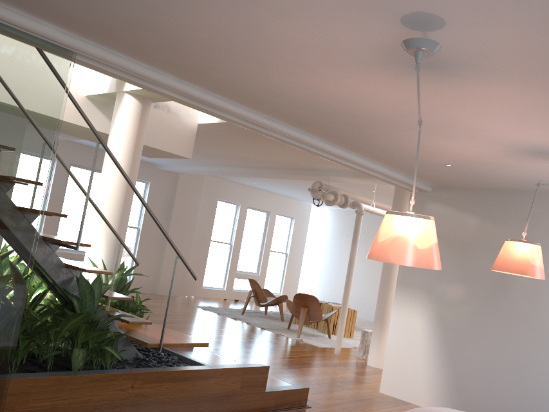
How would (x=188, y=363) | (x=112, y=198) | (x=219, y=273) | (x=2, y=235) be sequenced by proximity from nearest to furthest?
(x=2, y=235), (x=188, y=363), (x=112, y=198), (x=219, y=273)

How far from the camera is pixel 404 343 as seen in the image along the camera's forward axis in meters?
6.20

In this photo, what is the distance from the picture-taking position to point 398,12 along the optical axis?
2231 mm

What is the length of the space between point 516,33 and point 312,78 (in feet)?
4.12

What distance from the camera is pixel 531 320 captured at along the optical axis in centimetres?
535

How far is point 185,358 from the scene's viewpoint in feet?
15.3

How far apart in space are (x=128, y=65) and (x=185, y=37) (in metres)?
0.69

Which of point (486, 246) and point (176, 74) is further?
point (486, 246)

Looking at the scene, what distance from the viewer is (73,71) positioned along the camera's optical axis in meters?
5.78

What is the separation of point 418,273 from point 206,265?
7835mm

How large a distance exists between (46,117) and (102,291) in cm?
130

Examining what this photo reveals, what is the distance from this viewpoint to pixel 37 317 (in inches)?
142

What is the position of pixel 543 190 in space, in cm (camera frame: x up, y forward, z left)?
(15, 537, -256)

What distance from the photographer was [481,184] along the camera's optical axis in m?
5.65

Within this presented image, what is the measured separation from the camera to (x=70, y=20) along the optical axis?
9.85 feet

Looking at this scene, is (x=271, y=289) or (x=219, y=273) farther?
(x=271, y=289)

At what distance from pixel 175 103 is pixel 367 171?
2.47m

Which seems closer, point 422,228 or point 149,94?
point 422,228

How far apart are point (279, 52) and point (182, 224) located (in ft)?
32.8

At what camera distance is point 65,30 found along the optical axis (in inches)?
125

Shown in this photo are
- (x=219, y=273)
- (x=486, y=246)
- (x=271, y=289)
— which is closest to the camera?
(x=486, y=246)

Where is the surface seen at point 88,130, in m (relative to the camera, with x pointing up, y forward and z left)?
(0.80, 6.08, 1.96)

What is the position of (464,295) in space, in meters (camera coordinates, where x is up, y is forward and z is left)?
(-0.92, 5.84, -1.96)
